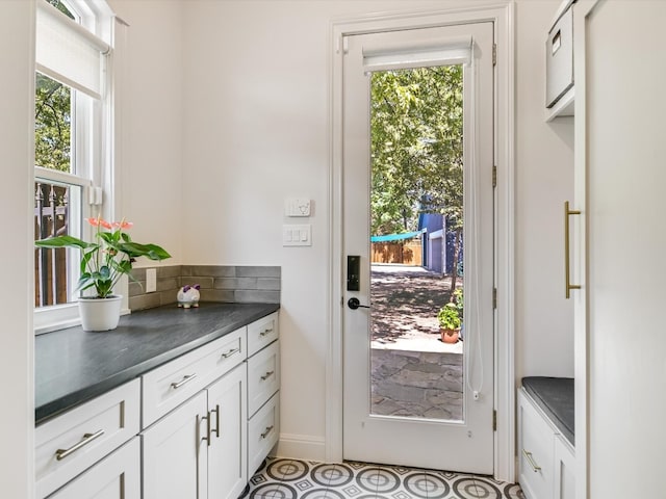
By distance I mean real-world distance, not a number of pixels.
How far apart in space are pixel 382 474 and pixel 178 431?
47.7 inches

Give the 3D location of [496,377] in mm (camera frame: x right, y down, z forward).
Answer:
(837, 657, 2004)

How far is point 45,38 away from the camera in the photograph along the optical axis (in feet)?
4.90

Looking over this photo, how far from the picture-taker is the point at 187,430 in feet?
4.36

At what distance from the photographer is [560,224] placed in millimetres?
1944

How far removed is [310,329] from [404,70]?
1.49m

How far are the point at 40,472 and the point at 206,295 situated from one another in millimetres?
1518

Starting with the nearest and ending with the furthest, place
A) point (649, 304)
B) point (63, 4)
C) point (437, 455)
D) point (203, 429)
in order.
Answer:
point (649, 304)
point (203, 429)
point (63, 4)
point (437, 455)

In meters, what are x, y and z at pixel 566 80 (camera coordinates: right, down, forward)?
(1.00, -0.72, 1.67)

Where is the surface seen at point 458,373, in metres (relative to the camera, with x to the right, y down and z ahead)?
(0.66, 0.65, 2.05)

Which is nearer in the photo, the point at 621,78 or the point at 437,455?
the point at 621,78

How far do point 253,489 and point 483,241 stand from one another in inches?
65.9

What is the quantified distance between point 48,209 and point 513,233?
2.10 m

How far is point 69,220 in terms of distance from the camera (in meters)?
1.70

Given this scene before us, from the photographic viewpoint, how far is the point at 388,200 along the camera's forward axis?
2.12 meters

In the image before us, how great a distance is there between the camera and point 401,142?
2109 millimetres

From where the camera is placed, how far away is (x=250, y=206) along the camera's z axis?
226 centimetres

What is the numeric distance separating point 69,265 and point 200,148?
3.24ft

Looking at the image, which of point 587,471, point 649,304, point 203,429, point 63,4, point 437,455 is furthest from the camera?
point 437,455

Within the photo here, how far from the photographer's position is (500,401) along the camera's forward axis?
1996 millimetres

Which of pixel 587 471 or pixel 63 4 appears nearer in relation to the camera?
pixel 587 471

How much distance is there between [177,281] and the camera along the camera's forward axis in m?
2.29

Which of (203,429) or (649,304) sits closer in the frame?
(649,304)
